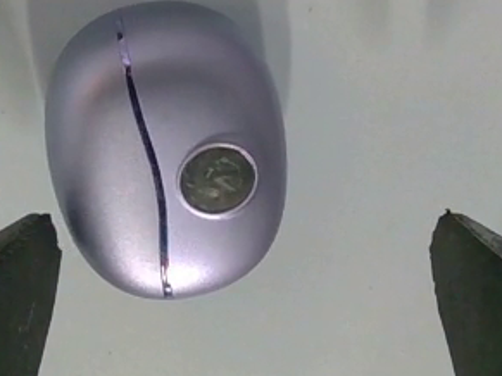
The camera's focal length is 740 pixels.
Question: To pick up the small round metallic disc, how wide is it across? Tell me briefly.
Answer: 0.015 m wide.

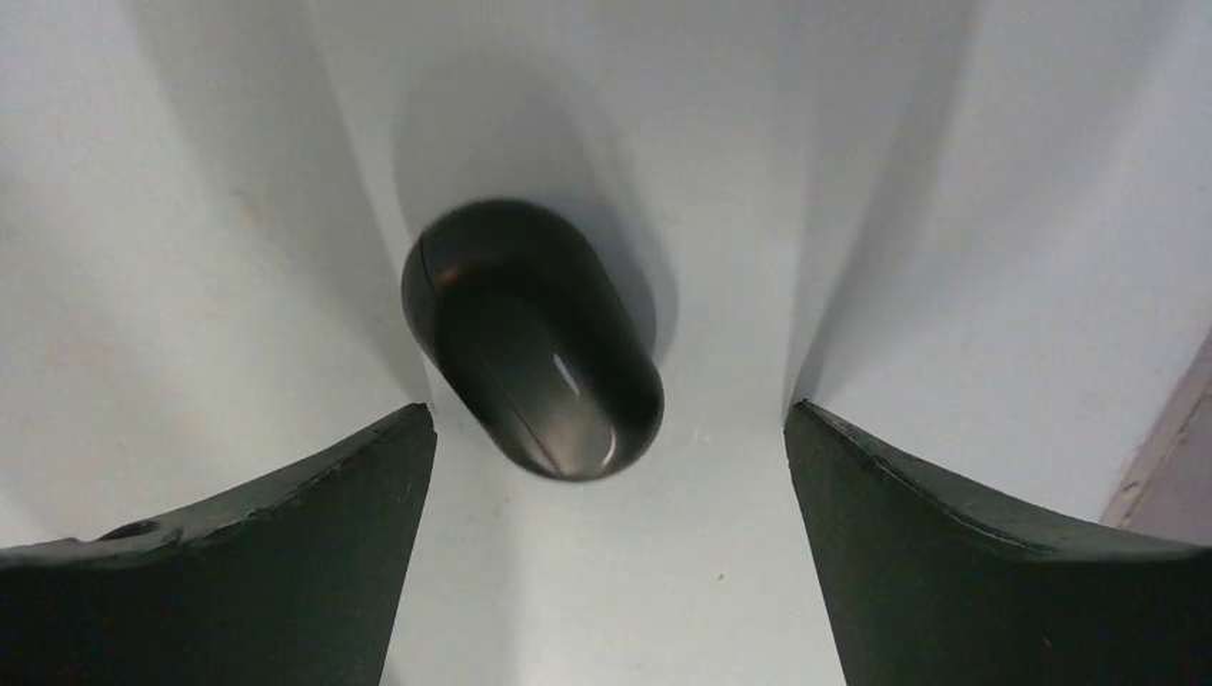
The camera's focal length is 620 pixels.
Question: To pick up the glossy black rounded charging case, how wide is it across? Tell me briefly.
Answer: 0.037 m wide.

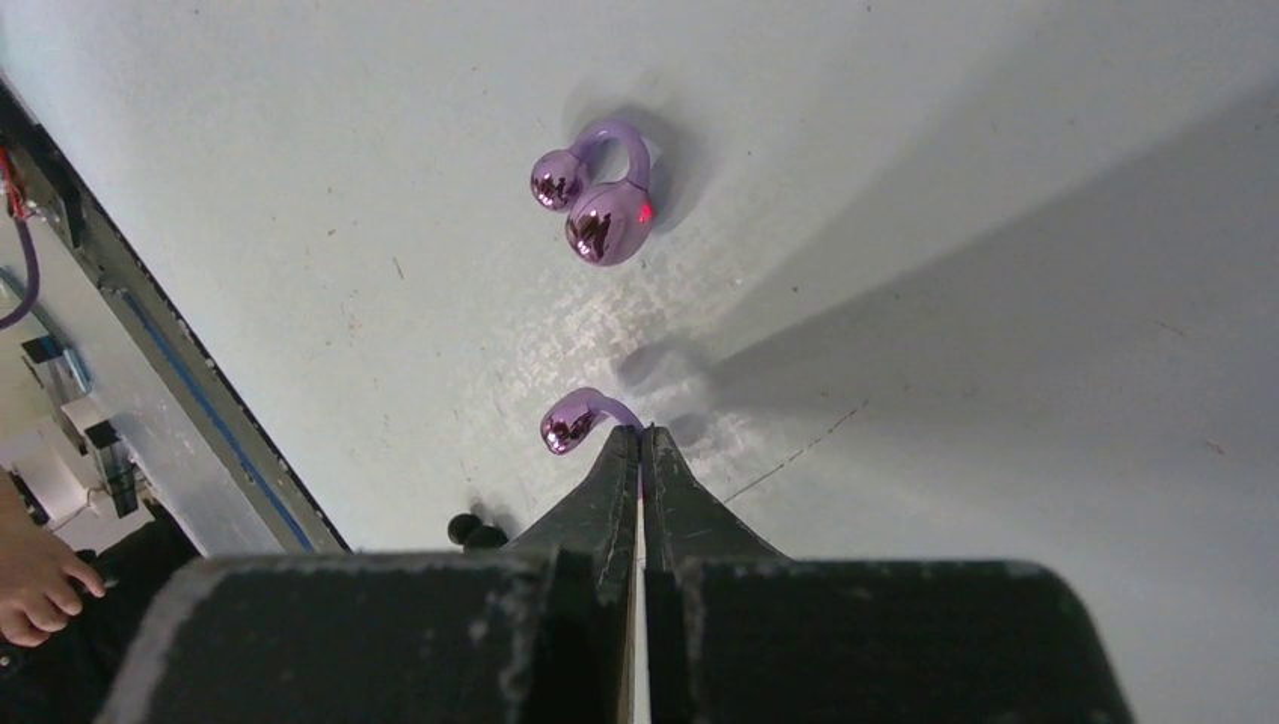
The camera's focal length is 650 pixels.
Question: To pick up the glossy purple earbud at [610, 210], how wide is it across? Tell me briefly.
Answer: 0.019 m wide.

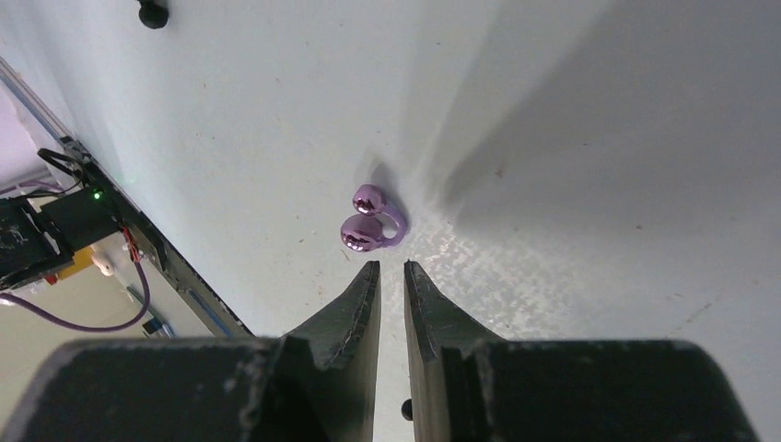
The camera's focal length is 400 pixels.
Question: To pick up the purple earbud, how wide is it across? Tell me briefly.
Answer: 0.022 m wide.

